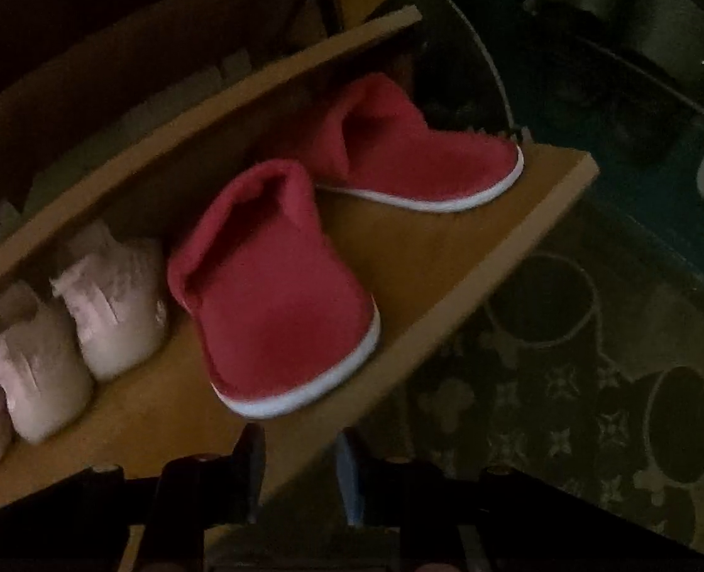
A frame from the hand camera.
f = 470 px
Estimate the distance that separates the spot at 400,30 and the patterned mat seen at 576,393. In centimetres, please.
My estimate is 36.5 centimetres.
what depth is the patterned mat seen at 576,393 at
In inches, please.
Depth: 16.8 inches.
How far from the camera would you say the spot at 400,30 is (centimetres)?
Looks like 31.4 centimetres.
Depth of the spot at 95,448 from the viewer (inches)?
About 8.7 inches.
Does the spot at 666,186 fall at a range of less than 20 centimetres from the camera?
no
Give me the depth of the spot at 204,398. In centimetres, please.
The depth is 22.5 centimetres.
